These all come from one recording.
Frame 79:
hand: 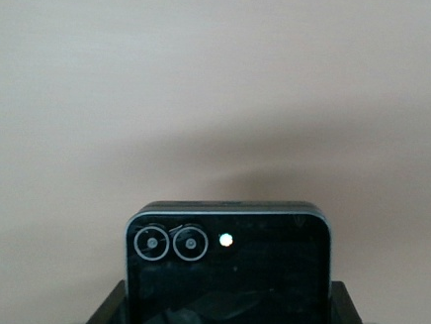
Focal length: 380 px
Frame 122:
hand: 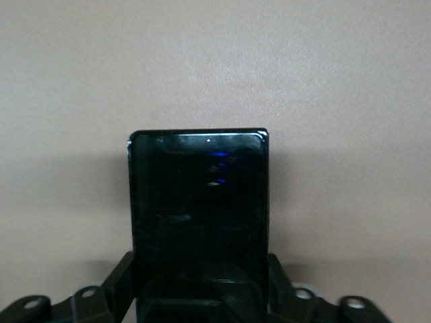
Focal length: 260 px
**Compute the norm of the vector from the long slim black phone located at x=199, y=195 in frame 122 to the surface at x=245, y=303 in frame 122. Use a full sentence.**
Taking depth into account, the long slim black phone located at x=199, y=195 in frame 122 and the surface at x=245, y=303 in frame 122 are 0.058 m apart.

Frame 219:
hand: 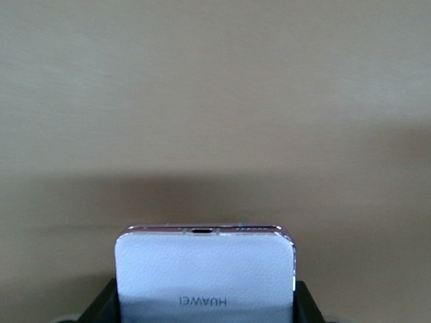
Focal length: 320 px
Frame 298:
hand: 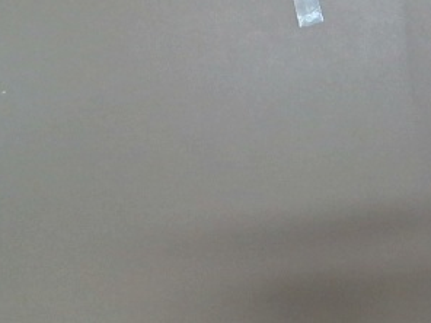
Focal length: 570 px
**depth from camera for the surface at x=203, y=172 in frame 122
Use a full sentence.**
Seen from the camera, the surface at x=203, y=172 in frame 122 lies at a depth of 0.123 m.

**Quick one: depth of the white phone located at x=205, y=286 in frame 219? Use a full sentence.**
The distance between the lens and the white phone located at x=205, y=286 in frame 219 is 0.132 m.

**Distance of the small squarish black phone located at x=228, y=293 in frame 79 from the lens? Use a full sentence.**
The picture puts the small squarish black phone located at x=228, y=293 in frame 79 at a depth of 0.136 m.

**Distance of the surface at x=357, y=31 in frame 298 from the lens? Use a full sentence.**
Looking through the camera, the surface at x=357, y=31 in frame 298 is about 0.529 m away.

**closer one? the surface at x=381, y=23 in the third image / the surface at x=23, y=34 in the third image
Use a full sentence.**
Between the surface at x=381, y=23 in the third image and the surface at x=23, y=34 in the third image, the one closer to the camera is the surface at x=23, y=34 in the third image.

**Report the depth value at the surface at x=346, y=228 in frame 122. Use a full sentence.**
As far as I can tell, the surface at x=346, y=228 in frame 122 is 0.142 m from the camera.

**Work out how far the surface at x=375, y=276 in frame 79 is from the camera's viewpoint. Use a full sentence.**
The surface at x=375, y=276 in frame 79 lies at roughly 0.294 m from the camera.

